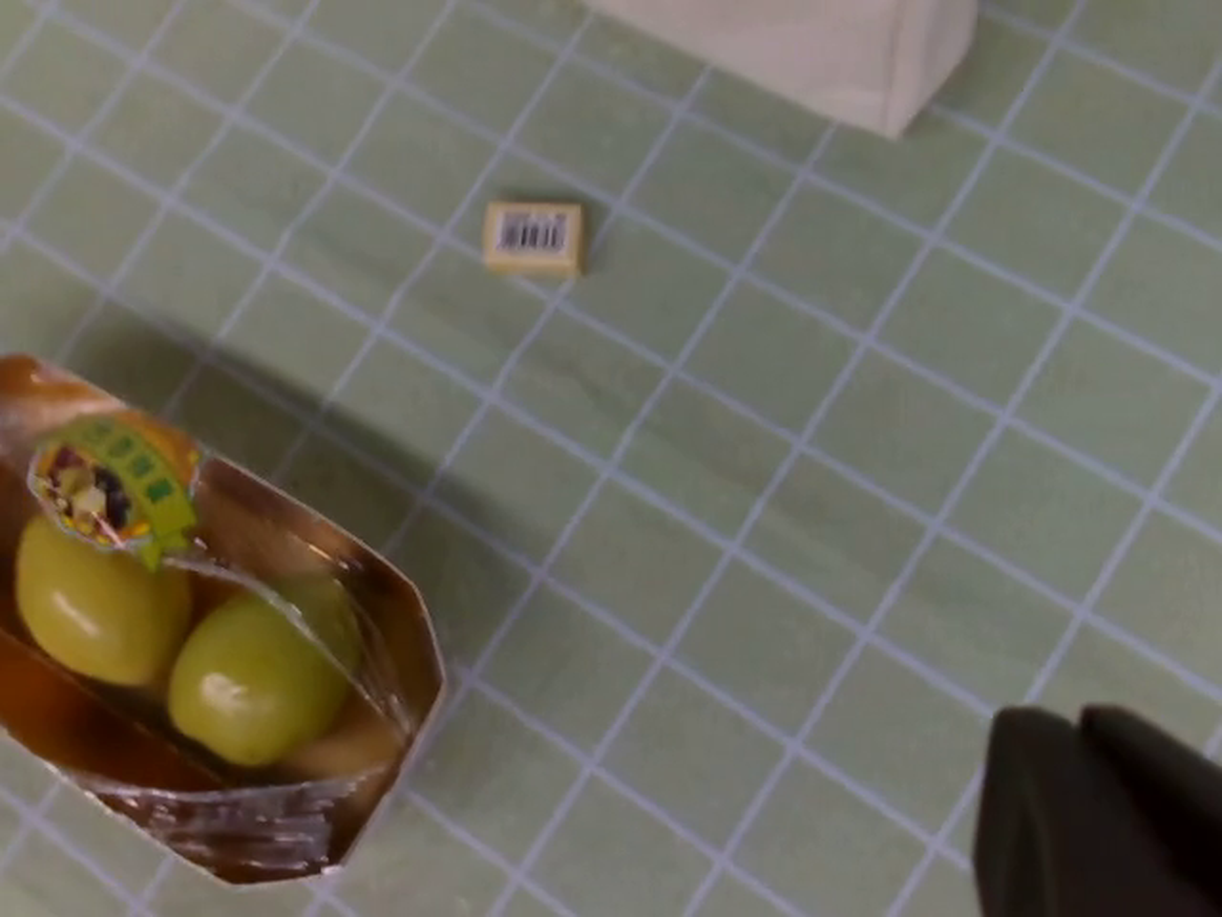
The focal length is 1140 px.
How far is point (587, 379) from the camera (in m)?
0.38
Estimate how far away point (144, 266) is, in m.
0.41
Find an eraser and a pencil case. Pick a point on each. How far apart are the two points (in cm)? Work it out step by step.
Eraser: at (531, 237), depth ≈ 39.0 cm
Pencil case: at (821, 46), depth ≈ 33.4 cm
Offset across the image ≈ 9.7 cm
Depth offset = 39.0 - 33.4 = 5.6 cm
Total distance = √(offset across the image² + depth offset²) = √(9.7² + 5.6²) = 11.2 cm
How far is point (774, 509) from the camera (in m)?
0.36
